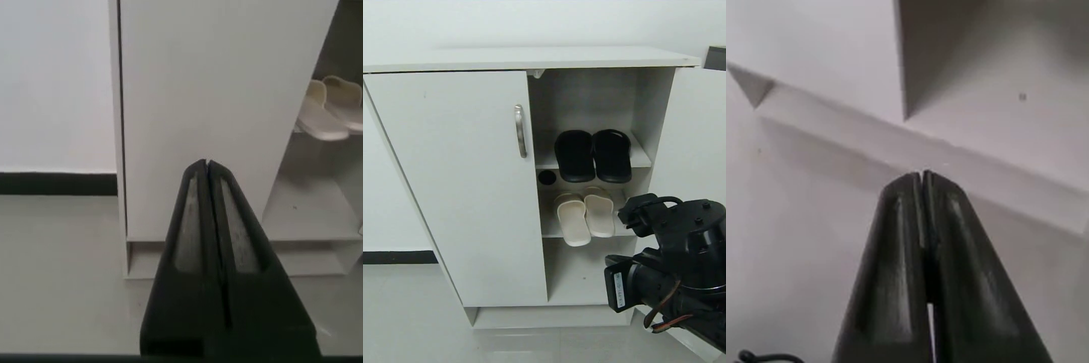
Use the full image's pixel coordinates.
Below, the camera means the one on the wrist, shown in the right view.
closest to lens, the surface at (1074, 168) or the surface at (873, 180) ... the surface at (1074, 168)
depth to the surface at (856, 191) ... 26 inches
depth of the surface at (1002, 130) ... 23 inches
